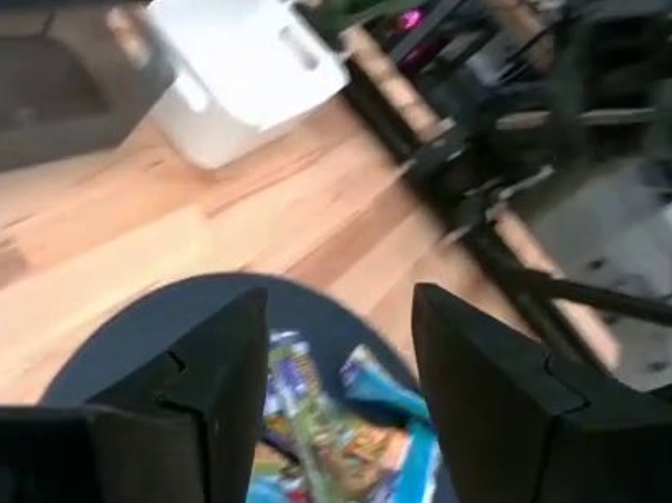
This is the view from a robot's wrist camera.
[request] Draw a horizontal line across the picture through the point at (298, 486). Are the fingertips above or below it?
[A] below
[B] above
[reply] [B] above
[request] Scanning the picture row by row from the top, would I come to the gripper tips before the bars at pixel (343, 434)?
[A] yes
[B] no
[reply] [A] yes
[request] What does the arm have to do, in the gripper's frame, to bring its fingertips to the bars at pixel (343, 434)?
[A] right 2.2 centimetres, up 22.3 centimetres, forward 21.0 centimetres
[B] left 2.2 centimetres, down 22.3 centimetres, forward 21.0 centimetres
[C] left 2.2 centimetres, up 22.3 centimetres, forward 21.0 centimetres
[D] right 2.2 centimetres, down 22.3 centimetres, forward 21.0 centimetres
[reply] [D] right 2.2 centimetres, down 22.3 centimetres, forward 21.0 centimetres
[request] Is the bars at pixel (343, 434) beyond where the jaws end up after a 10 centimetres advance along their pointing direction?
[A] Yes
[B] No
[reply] [A] Yes
